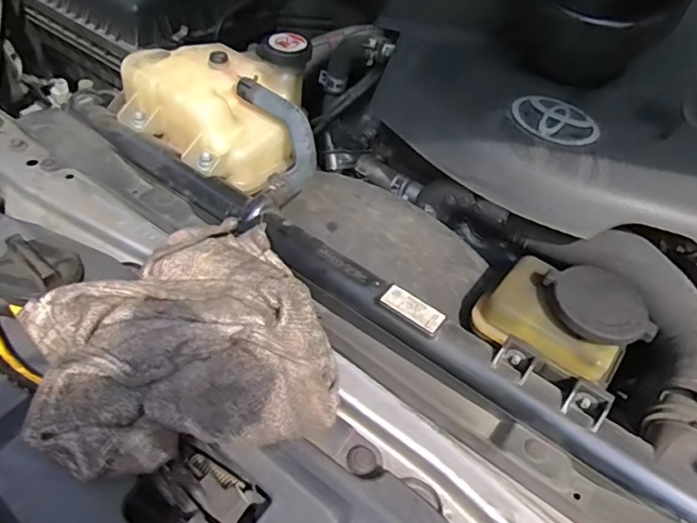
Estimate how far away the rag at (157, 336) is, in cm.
36.1
